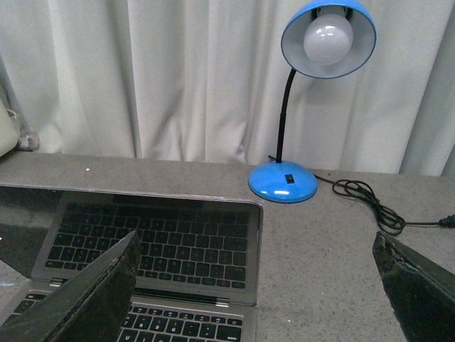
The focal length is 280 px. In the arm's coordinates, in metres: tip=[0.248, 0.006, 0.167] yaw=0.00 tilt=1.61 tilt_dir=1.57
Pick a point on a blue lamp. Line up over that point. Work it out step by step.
Blue lamp: at (313, 43)
Where the gripper would land: below the picture
Offset right in the picture ≈ 0.105 m
Offset up in the picture ≈ 0.325 m
Picture right, in the arm's axes = (cos(yaw), sin(yaw)) = (cos(0.00), sin(0.00)) = (1.000, 0.000)
Picture up, in the arm's axes = (-sin(yaw), cos(yaw)) = (0.000, 1.000)
Move = offset right · picture right + offset up · picture up = 0.105 · (1.000, 0.000) + 0.325 · (0.000, 1.000) = (0.105, 0.325) m
New position = tip + move = (0.248, 0.006) + (0.105, 0.325) = (0.353, 0.331) m
Length of the move = √(0.105² + 0.325²) = 0.342 m
Lined up already (within 0.02 m)? 0.342 ≥ 0.02, so no
